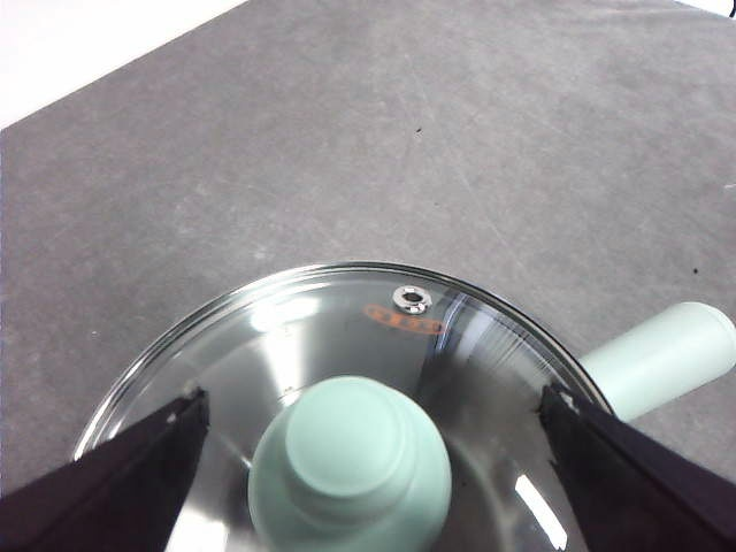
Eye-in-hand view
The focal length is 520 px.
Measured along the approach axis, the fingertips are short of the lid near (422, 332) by 5cm.
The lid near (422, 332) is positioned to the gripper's right.
